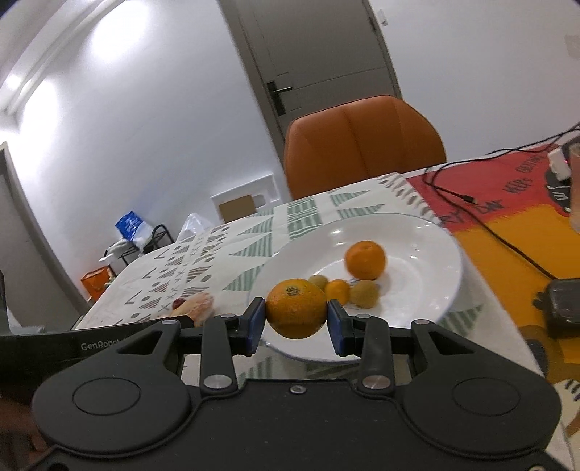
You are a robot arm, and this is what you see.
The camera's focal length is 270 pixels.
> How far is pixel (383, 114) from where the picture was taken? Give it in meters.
approx. 0.728 m
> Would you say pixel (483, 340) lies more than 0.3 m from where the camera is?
no
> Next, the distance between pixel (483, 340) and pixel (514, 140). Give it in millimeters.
approx. 864 mm
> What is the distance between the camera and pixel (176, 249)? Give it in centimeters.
approx. 57.1 cm
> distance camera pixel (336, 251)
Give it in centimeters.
approx. 32.2 cm
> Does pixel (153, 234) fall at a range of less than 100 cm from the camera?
no
